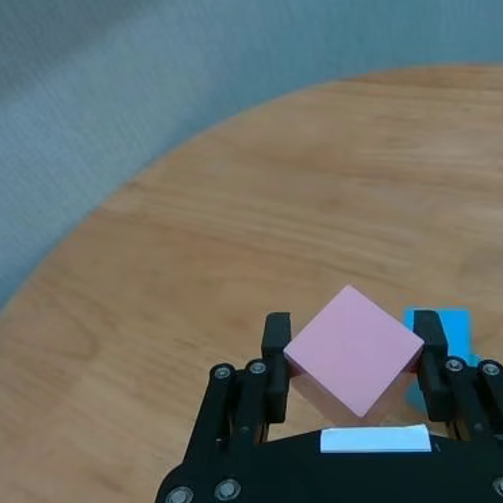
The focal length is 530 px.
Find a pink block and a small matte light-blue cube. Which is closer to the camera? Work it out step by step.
Pink block: at (353, 356), depth ~ 14.9 cm
Small matte light-blue cube: at (454, 319), depth ~ 24.1 cm
Compare the depths: 14.9 < 24.1
Closer to the camera: pink block
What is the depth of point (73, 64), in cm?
40.9
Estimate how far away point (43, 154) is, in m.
0.41
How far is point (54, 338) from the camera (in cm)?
37.3
